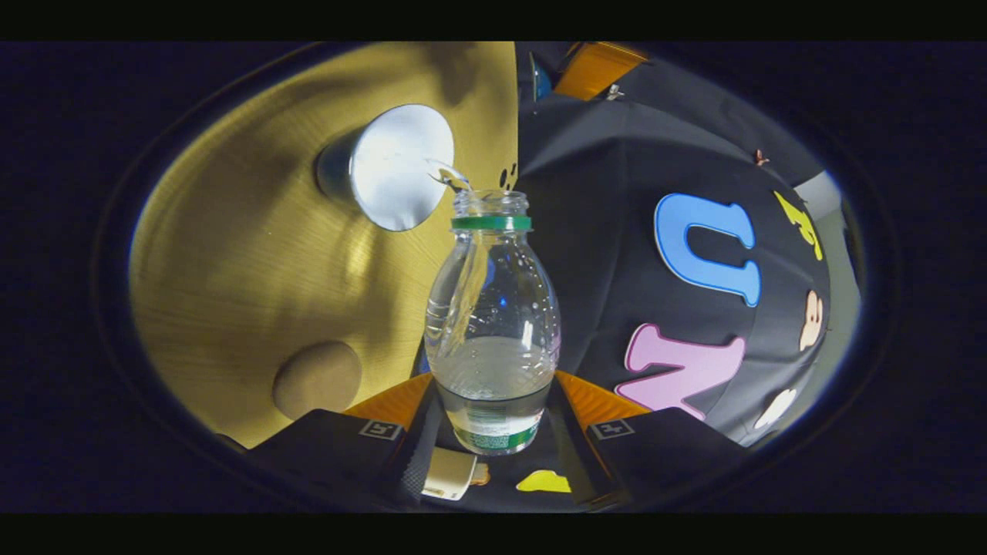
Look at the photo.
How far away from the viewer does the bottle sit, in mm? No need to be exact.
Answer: about 96 millimetres
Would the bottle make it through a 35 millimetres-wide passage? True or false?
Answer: false
